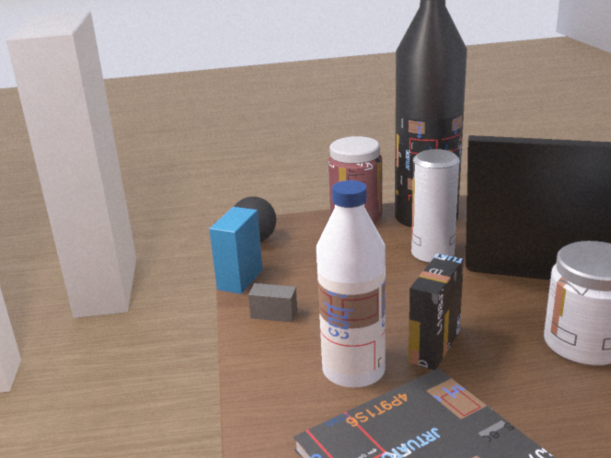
I want to know how far the bottle at (427, 96) is from the camera.
~0.878m

Depth of the jar at (593, 303) from the viewer?
~0.657m

Find the depth of the spot at (375, 288).
~0.638m

Kindly provide the distance between the spot at (589, 159) and the jar at (593, 303).
~0.139m

Estimate the real-world distance between the spot at (423, 293) and the bottle at (427, 96).
~0.313m

Tell me the distance from the viewpoint to the spot at (380, 430).
~0.605m

depth of the spot at (86, 164)
~2.086m

